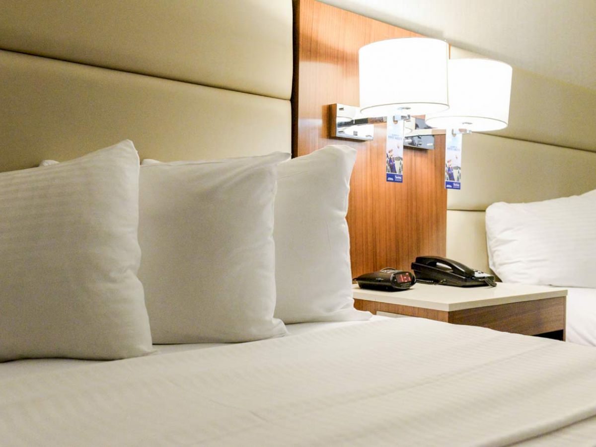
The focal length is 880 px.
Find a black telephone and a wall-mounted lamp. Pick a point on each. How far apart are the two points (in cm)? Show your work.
Black telephone: pixel (449, 273), depth ≈ 243.4 cm
Wall-mounted lamp: pixel (424, 91), depth ≈ 227.7 cm
Offset in the image plane ≈ 48.7 cm
Depth offset = 243.4 - 227.7 = 15.7 cm
Distance = √(offset in the image plane² + depth offset²) = √(48.7² + 15.7²) = 51.2 cm
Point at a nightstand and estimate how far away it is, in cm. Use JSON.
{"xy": [477, 306], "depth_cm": 217.5}
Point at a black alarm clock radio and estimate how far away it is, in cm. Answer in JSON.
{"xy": [387, 280], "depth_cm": 229.5}
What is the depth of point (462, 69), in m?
2.567
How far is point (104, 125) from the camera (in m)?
2.016
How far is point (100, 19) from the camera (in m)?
1.990
